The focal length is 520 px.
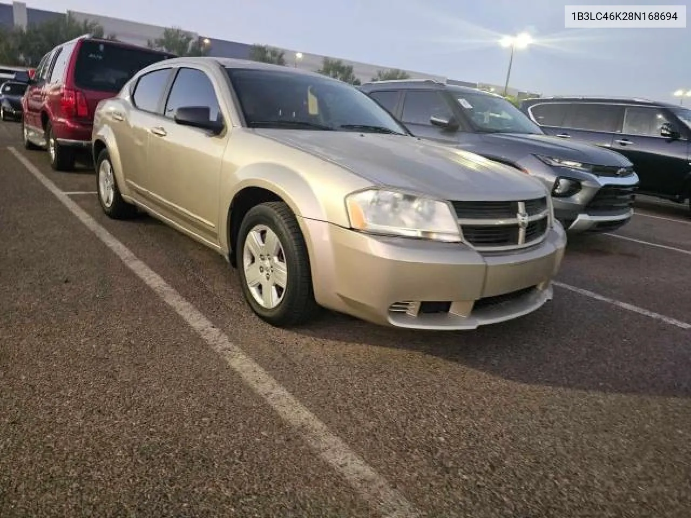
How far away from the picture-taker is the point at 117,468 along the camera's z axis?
6.06ft

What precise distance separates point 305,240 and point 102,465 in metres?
1.39

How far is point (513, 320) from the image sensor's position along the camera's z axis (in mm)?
3428

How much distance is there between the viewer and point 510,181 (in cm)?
304

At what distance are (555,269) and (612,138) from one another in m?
7.20

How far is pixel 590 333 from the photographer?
3.35 m

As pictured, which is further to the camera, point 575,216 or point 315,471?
point 575,216

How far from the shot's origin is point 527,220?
9.39 feet

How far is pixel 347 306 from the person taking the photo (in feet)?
8.81

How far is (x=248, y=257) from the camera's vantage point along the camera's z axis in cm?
321

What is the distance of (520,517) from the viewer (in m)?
1.77

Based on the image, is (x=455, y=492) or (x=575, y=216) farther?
(x=575, y=216)

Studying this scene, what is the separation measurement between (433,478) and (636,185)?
5110 millimetres

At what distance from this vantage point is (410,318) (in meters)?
2.62

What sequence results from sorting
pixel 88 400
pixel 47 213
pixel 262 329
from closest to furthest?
pixel 88 400 < pixel 262 329 < pixel 47 213

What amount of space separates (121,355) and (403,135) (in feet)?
8.27

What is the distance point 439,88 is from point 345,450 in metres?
5.49

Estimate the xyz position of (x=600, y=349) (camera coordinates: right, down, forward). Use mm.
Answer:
(1522, 540, 3127)

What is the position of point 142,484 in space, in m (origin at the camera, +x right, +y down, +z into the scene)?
(-0.69, 0.77, 1.78)

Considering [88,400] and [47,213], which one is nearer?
[88,400]

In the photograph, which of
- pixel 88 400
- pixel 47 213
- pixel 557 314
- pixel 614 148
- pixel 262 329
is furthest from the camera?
pixel 614 148

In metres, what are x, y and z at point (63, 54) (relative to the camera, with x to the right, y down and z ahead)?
(-4.03, -2.93, 7.50)

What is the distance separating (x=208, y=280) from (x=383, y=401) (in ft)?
6.02
